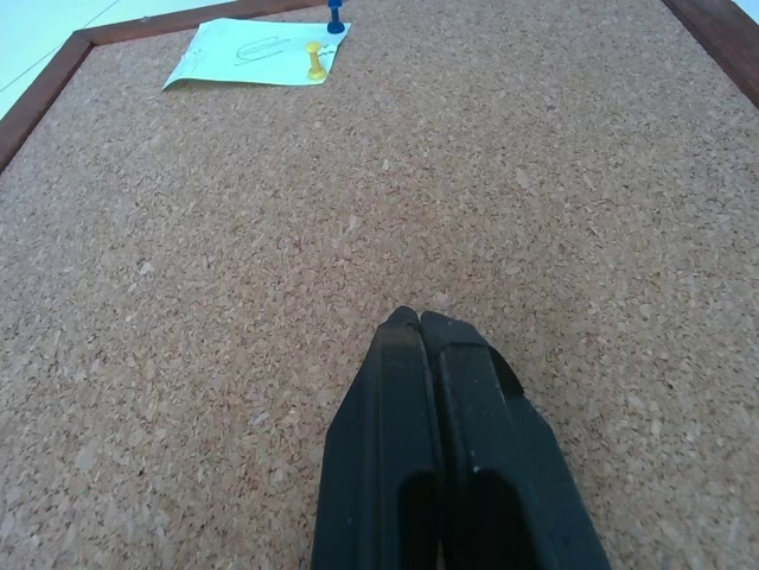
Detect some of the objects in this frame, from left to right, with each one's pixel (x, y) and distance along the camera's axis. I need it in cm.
cork board: [195, 279], 12.8 cm
green paper note: [222, 50], 20.7 cm
yellow push pin: [317, 73], 18.1 cm
blue push pin: [335, 26], 19.9 cm

